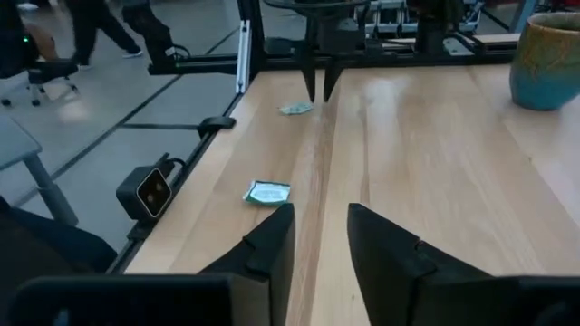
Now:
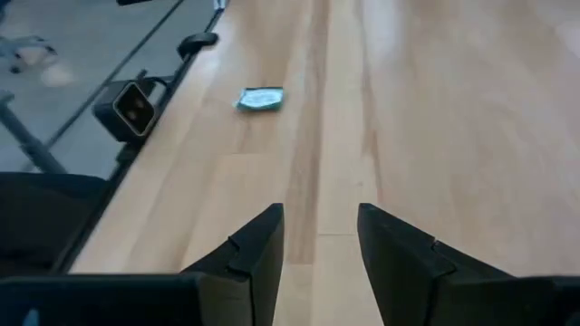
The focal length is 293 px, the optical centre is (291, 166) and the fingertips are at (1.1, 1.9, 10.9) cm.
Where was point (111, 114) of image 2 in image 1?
[133, 198]
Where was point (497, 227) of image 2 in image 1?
out of view
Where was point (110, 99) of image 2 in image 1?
[134, 184]
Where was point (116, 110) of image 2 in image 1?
[138, 194]
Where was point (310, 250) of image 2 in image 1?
out of view
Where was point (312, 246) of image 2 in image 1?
out of view
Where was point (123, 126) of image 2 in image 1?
[141, 208]
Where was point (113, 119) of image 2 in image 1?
[133, 203]
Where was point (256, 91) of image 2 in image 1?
[265, 184]
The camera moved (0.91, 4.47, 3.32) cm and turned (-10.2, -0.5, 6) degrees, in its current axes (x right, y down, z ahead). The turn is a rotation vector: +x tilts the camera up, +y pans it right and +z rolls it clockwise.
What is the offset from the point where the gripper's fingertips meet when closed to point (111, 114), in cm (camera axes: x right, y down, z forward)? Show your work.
In image 1: (133, 198)
Lens distortion: small
Without the rotation = (133, 198) rotated by (10.2, 0.5, -6) degrees = (139, 162)
Disparity in y = 162 − 114 = 48 px
Pixels from centre = 162 − 166 = -4 px
Depth = (focal length × move down − pixels from centre × move ahead) ÷ disparity = (293 × 4.47 − (-4) × 3.32) ÷ 48 = (1309.71 − (-13.28)) ÷ 48 = 1322.99 ÷ 48 = 27.6 cm
Right of the camera = (x − centre x) × depth ÷ focal length = (111 − 291) × 27.6 ÷ 293 = -17.0 cm
Down from the camera = (y − centre y) × depth ÷ focal length = (114 − 166) × 27.6 ÷ 293 = -4.9 cm
Offset = (right, down, depth) − fingertips = (-17.0, -4.9, 27.6) − (1.1, 1.9, 10.9) = (-18.1, -6.8, 16.7) cm
Would closing now pinch that exact spot? no
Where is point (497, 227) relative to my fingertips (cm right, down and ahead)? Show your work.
In image 1: out of view, so can't triangulate
Depth by eye ≈ 18.8 cm
Right of the camera ≈ 13.4 cm
Down from the camera ≈ 4.0 cm
Offset = (right, down, depth) − fingertips = (13.4, 4.0, 18.8) − (1.1, 1.9, 10.9) = (12.3, 2.1, 7.9) cm
Would closing now pinch that exact spot? no
